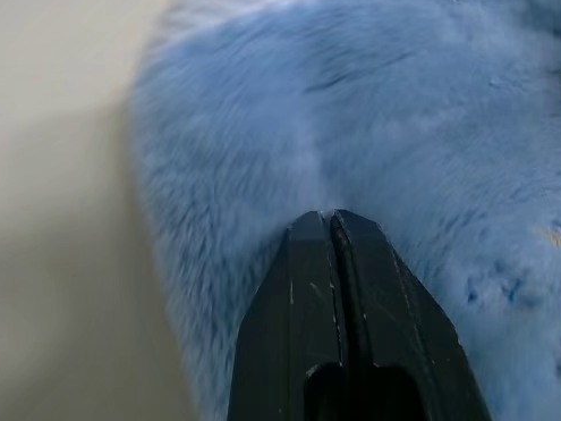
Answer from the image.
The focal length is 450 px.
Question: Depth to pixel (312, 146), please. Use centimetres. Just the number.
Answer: 10.1

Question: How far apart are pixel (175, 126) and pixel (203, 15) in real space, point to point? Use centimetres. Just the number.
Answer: 2.9

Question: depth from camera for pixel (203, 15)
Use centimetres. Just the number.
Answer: 10.2

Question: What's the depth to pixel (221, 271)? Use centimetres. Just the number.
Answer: 8.7

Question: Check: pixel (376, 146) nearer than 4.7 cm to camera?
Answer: No

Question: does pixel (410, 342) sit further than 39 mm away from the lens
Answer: Yes

